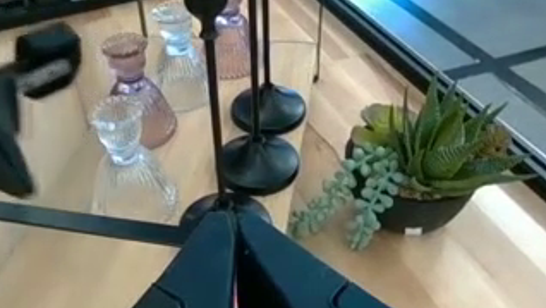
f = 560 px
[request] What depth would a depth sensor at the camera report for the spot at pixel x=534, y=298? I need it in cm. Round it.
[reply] 43 centimetres
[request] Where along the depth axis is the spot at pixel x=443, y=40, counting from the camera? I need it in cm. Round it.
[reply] 237 centimetres
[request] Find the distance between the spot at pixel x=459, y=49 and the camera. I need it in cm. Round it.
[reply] 232 centimetres
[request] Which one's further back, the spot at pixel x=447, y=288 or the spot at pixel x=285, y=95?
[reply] The spot at pixel x=285, y=95
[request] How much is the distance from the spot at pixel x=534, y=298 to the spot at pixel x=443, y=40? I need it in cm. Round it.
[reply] 208 centimetres
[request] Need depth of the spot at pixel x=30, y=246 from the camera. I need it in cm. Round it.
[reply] 40 centimetres
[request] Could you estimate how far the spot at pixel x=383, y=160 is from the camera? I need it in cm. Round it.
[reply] 43 centimetres
